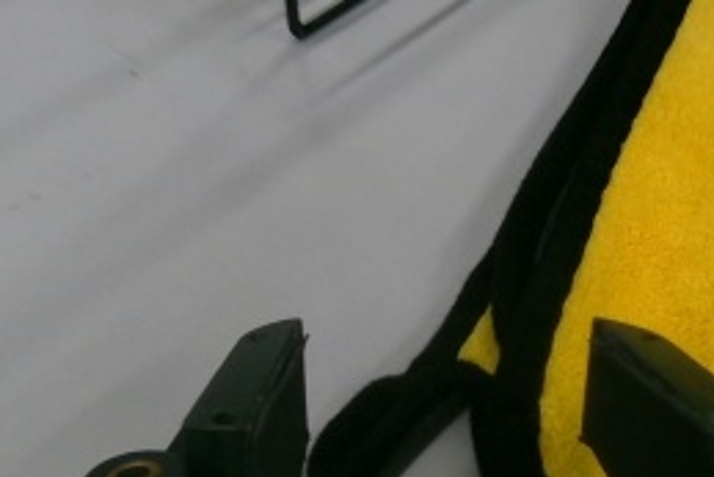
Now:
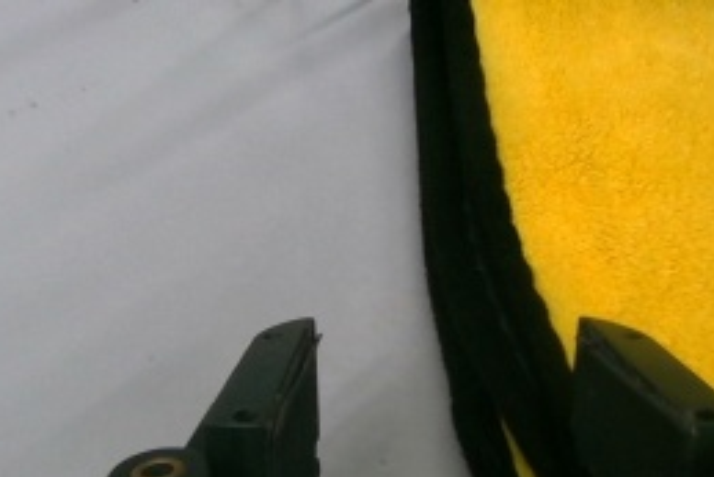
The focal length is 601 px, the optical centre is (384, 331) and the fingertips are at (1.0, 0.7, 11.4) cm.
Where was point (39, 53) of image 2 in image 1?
[37, 139]
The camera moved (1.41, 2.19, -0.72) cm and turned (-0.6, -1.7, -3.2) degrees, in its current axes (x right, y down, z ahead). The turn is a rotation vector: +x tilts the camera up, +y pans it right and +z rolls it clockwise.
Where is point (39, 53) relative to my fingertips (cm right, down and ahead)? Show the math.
In image 1: (37, 139)
Lens distortion: small
Without the rotation = (37, 139) rotated by (0.6, 1.7, 3.2) degrees = (70, 117)
Disparity in y = 117 − 53 = 64 px
Pixels from centre = 117 − 331 = -214 px
Depth = (focal length × move down − pixels from centre × move ahead) / disparity = (601 × 2.19 − (-214) × (-0.72)) / 64 = (1316.19 − 154.08) / 64 = 1162.11 / 64 = 18.2 cm
Right of the camera ≈ -10.5 cm
Down from the camera ≈ -8.6 cm
From the fingertips = (right, down, depth) − fingertips = (-10.5, -8.6, 18.2) − (1.0, 0.7, 11.4) = (-11.5, -9.3, 6.8) cm
Between the fingers? no
